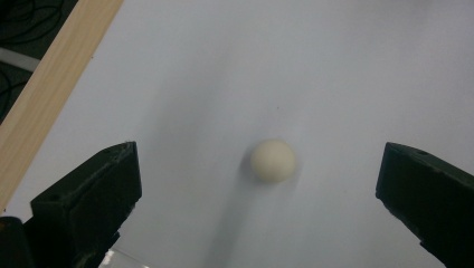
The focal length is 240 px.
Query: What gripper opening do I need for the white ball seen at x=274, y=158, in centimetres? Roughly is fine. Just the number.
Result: 4
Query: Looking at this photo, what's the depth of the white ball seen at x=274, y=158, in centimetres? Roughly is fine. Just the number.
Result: 20
